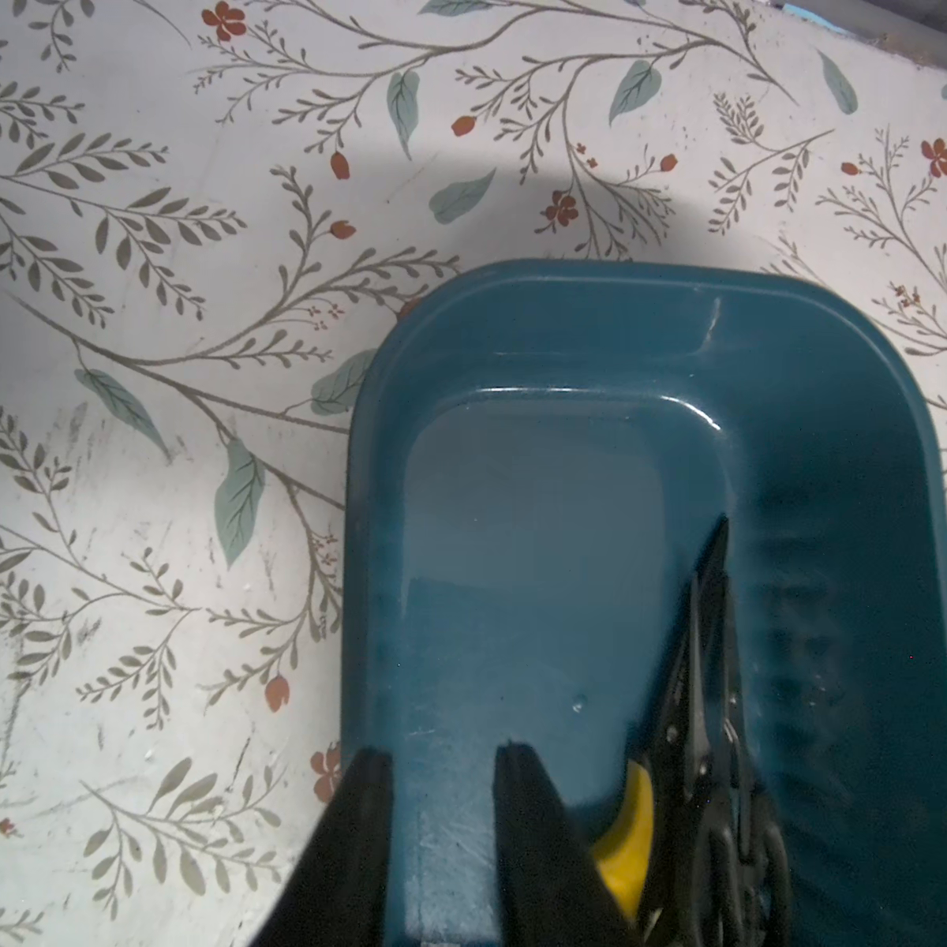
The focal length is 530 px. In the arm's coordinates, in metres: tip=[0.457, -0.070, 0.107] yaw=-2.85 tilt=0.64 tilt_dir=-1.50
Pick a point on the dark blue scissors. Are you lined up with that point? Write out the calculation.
Dark blue scissors: at (717, 892)
Where the gripper would land if lowered straight down: (396, 673)
Offset right in the image ≈ 0.101 m
Offset up in the image ≈ -0.064 m
Image right, in the arm's axes = (cos(yaw), sin(yaw)) = (cos(-2.85), sin(-2.85)) = (-0.958, -0.287)
Image up, in the arm's axes = (-sin(yaw), cos(yaw)) = (0.287, -0.958)
Move = offset right × image right + offset up × image up = 0.101 × (-0.958, -0.287) + (-0.064) × (0.287, -0.958) = (-0.115, 0.032) m
Target = tip + move = (0.457, -0.070) + (-0.115, 0.032) = (0.342, -0.038) m
Length of the move = √((-0.115)² + 0.032²) = 0.119 m
Lined up (within 0.02 m)? 0.119 ≥ 0.02, so no
